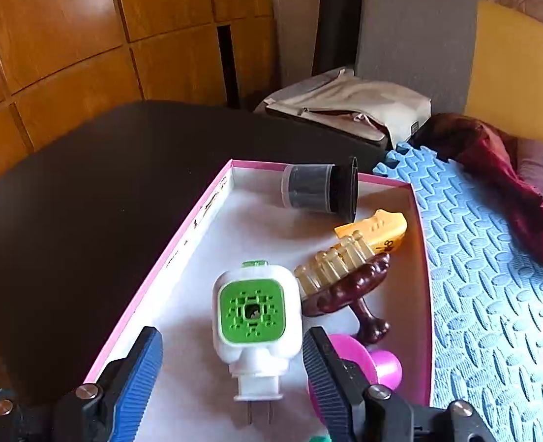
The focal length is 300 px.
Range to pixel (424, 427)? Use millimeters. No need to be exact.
That's 62 mm.
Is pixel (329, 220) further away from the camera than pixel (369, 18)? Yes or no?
No
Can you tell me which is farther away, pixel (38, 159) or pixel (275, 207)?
Pixel (38, 159), by depth.
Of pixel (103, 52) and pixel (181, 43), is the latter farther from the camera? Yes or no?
Yes
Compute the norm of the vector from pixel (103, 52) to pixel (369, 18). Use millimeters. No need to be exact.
They're about 815 mm apart.
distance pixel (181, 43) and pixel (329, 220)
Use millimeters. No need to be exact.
roughly 930 mm
